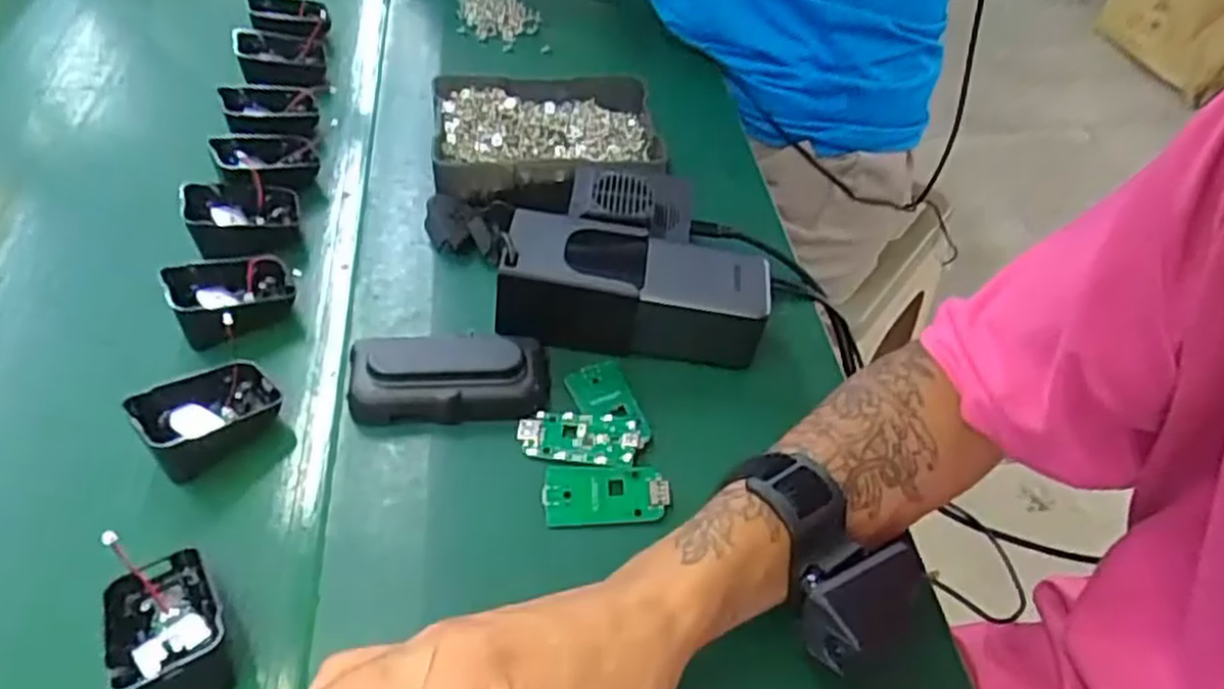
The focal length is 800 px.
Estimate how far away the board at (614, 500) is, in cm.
40.9
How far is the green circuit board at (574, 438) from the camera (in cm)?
43.2
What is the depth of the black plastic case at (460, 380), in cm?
44.2
